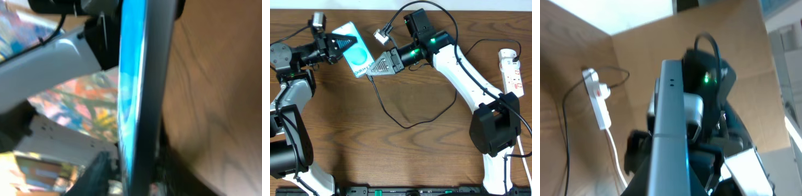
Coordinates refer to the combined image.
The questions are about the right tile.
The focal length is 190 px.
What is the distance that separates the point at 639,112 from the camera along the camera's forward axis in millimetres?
1091

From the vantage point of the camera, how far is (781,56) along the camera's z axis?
3264 millimetres

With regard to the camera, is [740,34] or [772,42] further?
[772,42]

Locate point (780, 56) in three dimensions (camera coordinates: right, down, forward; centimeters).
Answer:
(182.6, -69.2, 328.1)

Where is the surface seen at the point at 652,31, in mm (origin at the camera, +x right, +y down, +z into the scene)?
(-102, -355, 1023)

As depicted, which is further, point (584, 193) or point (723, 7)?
point (723, 7)

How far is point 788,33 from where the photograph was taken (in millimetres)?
3204

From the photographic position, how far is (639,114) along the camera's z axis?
1092 mm

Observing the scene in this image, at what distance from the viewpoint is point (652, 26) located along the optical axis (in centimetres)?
101.9

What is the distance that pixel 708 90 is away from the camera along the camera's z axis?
0.225 m

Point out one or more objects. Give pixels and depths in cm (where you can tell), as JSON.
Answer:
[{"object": "socket", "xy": [599, 101], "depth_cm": 63.9}, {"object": "phone", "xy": [671, 145]}]

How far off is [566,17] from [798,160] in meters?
4.146

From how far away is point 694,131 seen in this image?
154 millimetres

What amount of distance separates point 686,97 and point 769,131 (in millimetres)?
1034

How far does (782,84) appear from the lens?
3.311 meters

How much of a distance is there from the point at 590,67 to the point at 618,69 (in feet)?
1.071

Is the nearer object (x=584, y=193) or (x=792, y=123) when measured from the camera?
(x=584, y=193)

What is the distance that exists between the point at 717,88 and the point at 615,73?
32.35 inches
